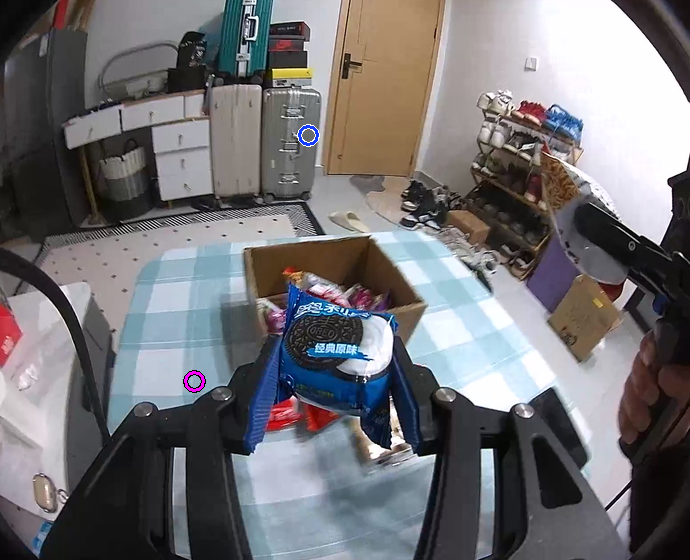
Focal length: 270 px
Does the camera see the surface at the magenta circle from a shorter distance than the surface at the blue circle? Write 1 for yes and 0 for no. 1
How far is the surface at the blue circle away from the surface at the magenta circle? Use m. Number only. 1.54
